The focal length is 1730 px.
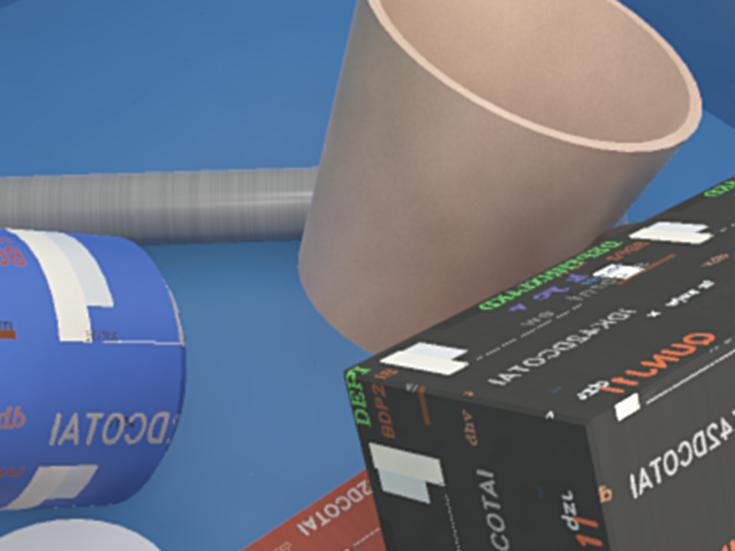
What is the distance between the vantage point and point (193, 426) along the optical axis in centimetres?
54.2

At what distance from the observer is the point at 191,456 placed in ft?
1.75

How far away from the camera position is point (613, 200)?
400mm

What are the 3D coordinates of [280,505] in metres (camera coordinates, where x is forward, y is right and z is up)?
(0.519, -0.026, -0.069)

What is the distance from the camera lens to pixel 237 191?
58.5cm

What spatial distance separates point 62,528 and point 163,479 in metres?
0.04

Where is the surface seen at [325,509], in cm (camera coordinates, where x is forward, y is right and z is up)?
(40.0, -1.0, -5.4)

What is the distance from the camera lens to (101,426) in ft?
1.54

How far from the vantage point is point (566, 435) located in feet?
0.89

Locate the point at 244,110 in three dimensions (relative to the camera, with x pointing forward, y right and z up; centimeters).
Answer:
(65.6, -4.6, 6.2)

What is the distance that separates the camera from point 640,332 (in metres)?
0.30

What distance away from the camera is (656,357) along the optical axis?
28.5cm

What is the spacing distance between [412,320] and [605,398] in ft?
0.50

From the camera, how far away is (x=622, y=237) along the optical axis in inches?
13.90
